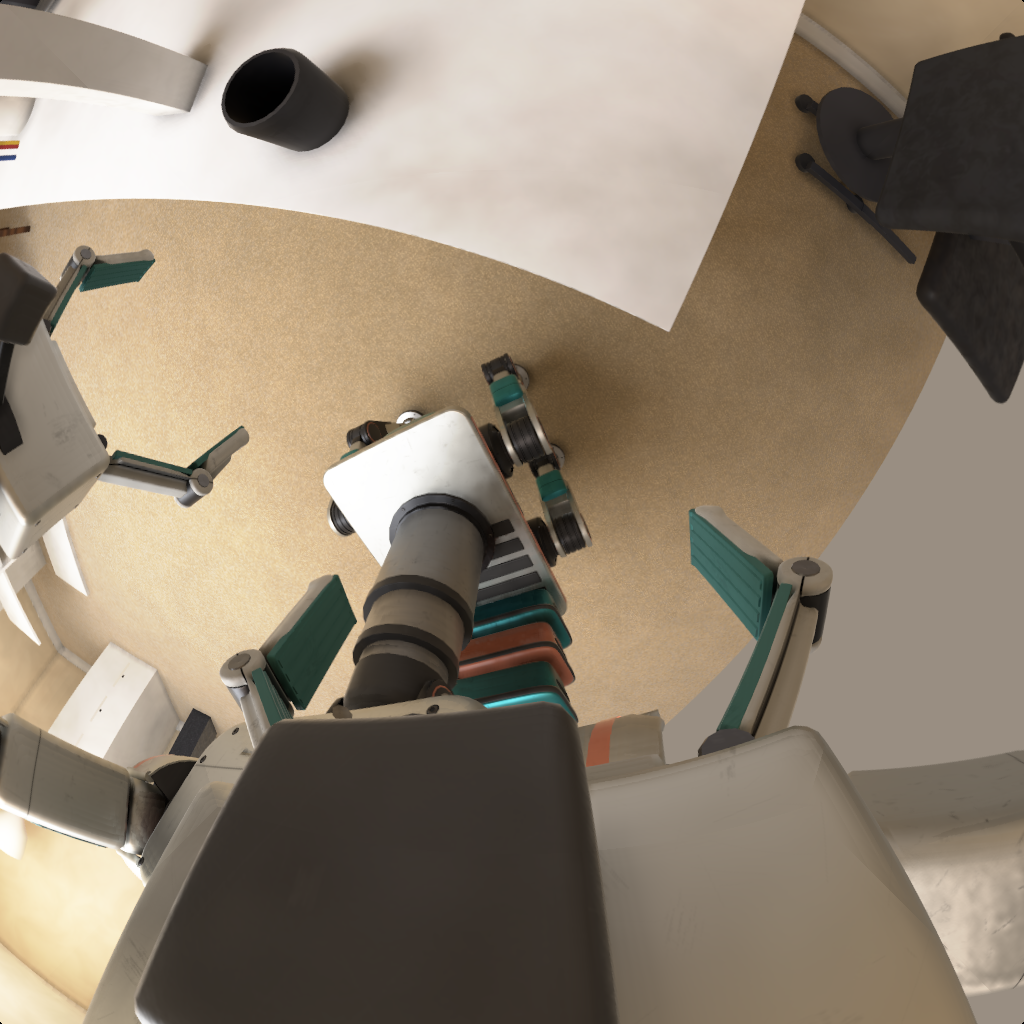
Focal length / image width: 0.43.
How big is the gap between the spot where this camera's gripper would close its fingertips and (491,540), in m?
0.602

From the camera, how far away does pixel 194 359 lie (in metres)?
1.142

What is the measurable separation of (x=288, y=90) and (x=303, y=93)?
112mm

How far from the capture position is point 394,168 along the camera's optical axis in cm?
33.4

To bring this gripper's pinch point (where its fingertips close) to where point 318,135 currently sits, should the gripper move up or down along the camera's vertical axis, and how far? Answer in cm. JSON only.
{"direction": "up", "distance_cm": 39.9}

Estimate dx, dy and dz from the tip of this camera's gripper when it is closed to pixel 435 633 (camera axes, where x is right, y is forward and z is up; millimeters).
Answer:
(-95, 348, -127)

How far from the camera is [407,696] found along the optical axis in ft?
1.435

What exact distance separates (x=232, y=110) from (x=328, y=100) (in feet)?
0.305

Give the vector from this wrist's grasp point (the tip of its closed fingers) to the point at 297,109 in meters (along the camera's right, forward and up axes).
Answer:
(-0.185, 0.056, 0.370)

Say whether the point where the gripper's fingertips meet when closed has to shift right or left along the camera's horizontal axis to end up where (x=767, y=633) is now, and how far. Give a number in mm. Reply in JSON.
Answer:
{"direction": "right", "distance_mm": 58}

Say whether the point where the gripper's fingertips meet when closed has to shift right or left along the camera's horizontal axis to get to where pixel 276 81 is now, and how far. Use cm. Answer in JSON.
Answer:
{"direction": "left", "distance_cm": 23.4}

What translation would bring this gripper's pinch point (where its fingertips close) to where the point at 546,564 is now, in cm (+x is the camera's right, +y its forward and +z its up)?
(6.5, 64.7, -7.6)

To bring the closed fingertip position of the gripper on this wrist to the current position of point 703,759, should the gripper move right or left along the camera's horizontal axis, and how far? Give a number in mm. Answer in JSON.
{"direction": "right", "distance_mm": 23}

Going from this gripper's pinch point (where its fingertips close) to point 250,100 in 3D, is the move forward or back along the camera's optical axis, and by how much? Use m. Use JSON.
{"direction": "forward", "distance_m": 0.058}

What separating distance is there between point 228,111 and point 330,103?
0.099m

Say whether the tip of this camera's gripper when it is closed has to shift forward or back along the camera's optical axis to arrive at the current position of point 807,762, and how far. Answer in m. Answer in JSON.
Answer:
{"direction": "back", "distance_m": 0.133}

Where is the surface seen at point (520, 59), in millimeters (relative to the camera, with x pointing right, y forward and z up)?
(8, 266, 451)

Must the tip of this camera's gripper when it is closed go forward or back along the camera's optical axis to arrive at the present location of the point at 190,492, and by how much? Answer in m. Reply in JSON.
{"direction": "forward", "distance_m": 0.038}

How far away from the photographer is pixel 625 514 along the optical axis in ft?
4.556

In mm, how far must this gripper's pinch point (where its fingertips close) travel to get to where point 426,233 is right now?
375
